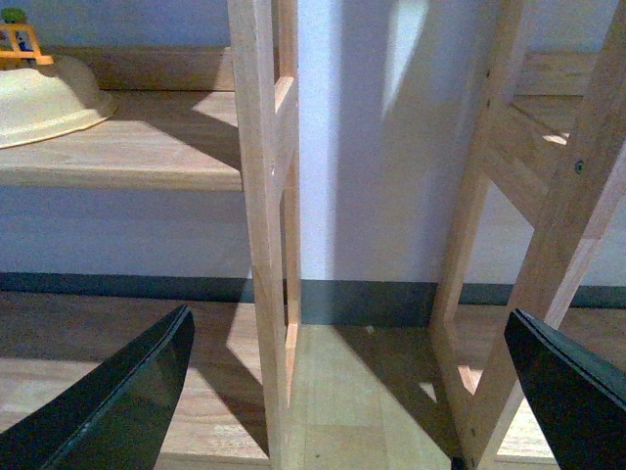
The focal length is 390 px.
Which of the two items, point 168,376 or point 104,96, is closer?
point 168,376

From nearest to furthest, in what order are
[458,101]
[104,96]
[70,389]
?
1. [70,389]
2. [104,96]
3. [458,101]

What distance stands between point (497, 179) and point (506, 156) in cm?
3.2

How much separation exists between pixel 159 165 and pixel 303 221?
1.184 ft

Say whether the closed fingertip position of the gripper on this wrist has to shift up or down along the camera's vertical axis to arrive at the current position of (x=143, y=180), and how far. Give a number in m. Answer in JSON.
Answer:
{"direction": "up", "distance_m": 0.067}

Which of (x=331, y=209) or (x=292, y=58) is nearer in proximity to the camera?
(x=292, y=58)

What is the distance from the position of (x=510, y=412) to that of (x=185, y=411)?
424 mm

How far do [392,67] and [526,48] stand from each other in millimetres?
157

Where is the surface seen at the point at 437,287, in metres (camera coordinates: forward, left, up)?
(0.715, -0.229, -0.086)

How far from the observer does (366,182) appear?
603mm

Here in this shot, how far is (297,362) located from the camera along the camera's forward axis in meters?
0.705

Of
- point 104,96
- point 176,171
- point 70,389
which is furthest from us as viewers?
point 104,96

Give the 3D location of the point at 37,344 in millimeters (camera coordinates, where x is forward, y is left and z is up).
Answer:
(662, 471, -177)

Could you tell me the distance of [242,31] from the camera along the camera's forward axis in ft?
0.775

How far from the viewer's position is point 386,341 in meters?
0.759

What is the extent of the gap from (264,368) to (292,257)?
244mm

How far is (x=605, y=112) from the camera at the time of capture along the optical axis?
294mm

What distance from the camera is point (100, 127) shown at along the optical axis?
0.374 metres

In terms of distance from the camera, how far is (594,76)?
0.307 m

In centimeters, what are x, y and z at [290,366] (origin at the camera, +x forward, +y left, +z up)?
(65.4, 3.6, -21.1)

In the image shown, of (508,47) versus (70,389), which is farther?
(508,47)

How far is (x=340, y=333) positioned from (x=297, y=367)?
11.9cm

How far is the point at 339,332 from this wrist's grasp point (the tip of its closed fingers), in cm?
69.5

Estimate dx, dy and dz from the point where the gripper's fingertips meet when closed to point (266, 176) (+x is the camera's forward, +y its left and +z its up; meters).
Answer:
(0.186, 0.043, 0.068)

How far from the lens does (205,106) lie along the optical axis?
0.450 m

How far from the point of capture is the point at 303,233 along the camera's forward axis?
25.95 inches

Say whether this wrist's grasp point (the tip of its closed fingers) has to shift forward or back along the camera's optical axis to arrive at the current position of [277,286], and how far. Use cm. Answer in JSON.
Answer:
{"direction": "forward", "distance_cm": 26.4}
